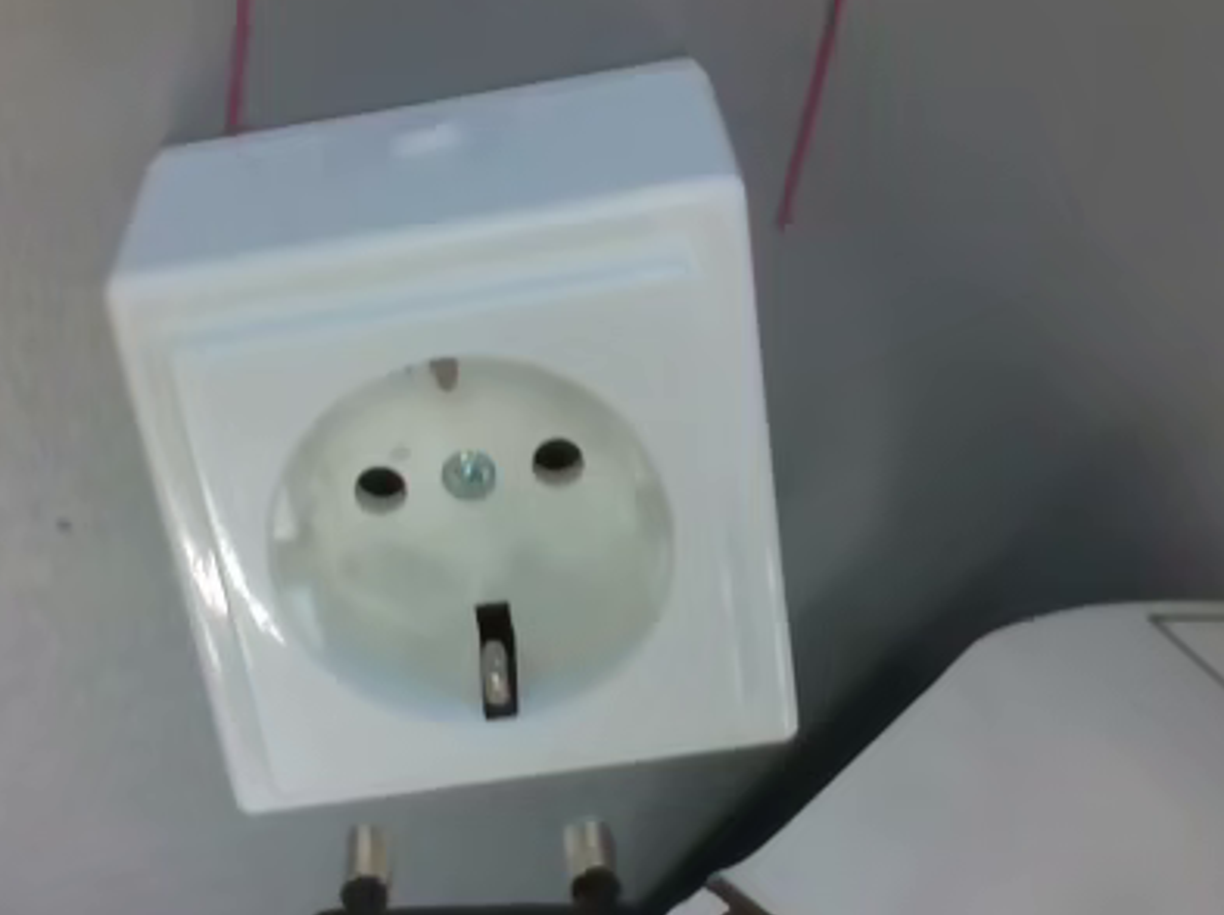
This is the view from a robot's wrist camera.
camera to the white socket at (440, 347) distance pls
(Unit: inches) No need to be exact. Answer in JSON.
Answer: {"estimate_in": 7}
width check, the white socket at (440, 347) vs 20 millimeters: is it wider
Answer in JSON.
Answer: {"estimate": true}
